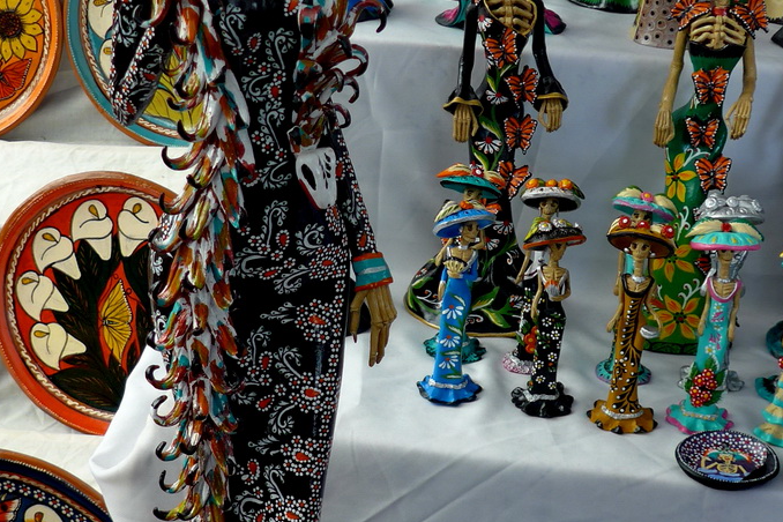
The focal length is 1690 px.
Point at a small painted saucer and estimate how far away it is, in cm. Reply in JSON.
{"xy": [726, 460], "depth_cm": 117.6}
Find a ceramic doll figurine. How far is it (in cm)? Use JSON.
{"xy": [258, 176], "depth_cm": 101.7}
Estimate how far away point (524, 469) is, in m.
1.197
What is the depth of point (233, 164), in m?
1.002
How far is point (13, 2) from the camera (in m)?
1.586
